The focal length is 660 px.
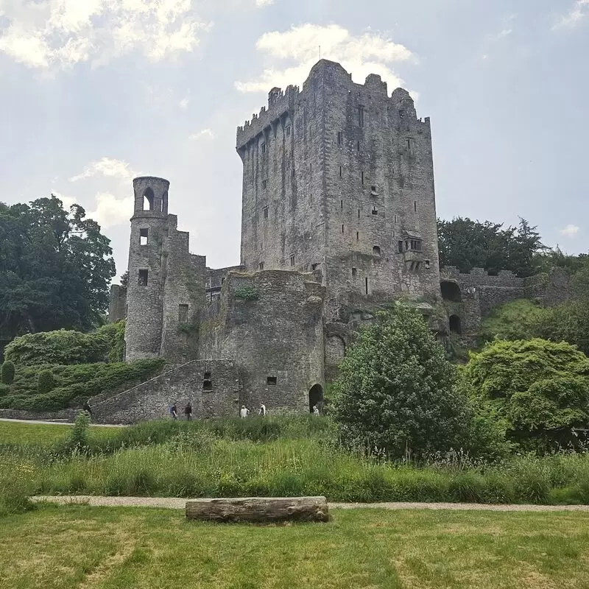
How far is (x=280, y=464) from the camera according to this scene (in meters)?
14.5

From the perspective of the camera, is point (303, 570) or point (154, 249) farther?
point (154, 249)

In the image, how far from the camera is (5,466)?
1340 centimetres

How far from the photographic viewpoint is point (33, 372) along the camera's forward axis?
3158 centimetres

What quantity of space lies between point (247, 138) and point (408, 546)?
49526mm

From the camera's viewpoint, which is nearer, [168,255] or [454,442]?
[454,442]

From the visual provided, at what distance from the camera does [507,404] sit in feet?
64.6

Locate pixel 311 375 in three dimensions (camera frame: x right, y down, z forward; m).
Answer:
(0.80, 3.75, 30.62)

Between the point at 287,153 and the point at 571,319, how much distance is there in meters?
24.0

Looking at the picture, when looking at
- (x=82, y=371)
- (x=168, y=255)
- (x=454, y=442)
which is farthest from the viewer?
(x=168, y=255)

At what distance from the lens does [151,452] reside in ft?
52.4

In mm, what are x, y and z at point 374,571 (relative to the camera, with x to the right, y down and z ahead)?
(1033, 3586, 8523)

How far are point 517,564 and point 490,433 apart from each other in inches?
360

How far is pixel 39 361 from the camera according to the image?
114ft

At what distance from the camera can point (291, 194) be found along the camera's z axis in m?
48.4

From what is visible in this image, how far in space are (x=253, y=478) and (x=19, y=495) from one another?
4336 mm

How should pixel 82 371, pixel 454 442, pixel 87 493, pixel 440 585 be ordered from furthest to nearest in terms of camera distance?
pixel 82 371
pixel 454 442
pixel 87 493
pixel 440 585

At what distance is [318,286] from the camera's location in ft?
106

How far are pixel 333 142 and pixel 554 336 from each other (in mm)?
19803

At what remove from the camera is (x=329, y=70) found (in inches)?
1849

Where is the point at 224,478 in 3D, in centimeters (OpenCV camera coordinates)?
(-140, 366, 1312)

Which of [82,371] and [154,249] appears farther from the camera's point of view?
[154,249]

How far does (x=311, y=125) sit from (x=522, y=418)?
3259 cm
